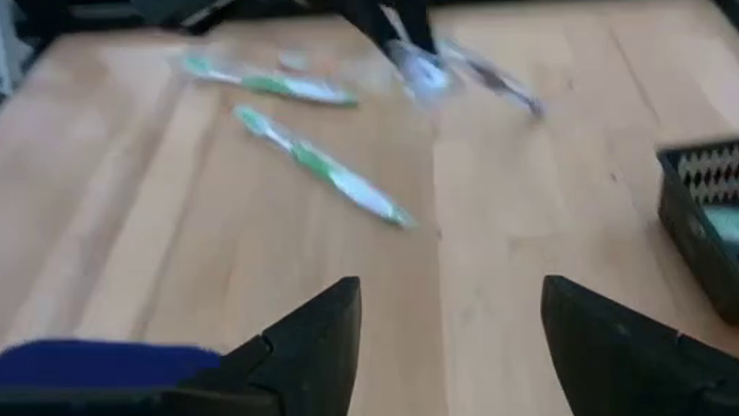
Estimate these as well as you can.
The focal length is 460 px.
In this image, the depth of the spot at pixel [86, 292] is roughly 324 mm.
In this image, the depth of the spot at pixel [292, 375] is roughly 62 mm.
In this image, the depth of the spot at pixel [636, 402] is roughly 66 mm.
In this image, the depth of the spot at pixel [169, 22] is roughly 190 mm.
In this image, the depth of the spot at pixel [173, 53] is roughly 506 mm.
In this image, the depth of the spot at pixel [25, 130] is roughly 449 mm.
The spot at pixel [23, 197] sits 391 mm from the camera.
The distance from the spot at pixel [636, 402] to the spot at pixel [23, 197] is 456 mm.
